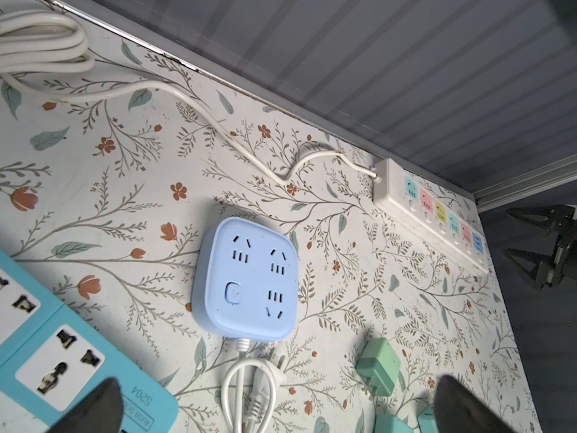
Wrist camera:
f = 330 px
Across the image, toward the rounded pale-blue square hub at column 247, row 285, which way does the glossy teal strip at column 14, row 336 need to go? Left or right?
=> right
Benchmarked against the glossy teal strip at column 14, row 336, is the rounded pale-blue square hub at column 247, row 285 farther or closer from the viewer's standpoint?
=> farther
